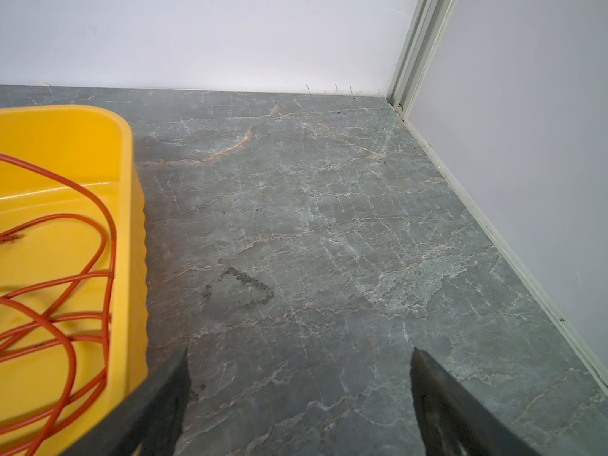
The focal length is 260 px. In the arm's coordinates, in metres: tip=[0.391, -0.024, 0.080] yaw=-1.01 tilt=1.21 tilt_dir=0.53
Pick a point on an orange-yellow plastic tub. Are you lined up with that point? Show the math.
Orange-yellow plastic tub: pixel (73, 152)
Where the gripper would land if lowered straight down: (288, 402)
Error right in the picture: about -0.174 m
Error up in the picture: about 0.146 m
Picture right, in the arm's axes = (cos(yaw), sin(yaw)) = (cos(-1.01), sin(-1.01)) = (0.532, -0.847)
Picture up, in the arm's axes = (-sin(yaw), cos(yaw)) = (0.847, 0.532)
Move = error right * picture right + error up * picture up = -0.174 * (0.532, -0.847) + 0.146 * (0.847, 0.532) = (0.031, 0.225) m
Goal = tip + move = (0.391, -0.024) + (0.031, 0.225) = (0.422, 0.201) m
Distance to move = sqrt(0.031^2 + 0.225^2) = 0.227 m
Lined up (within 0.02 m)? 0.227 >= 0.02, so no
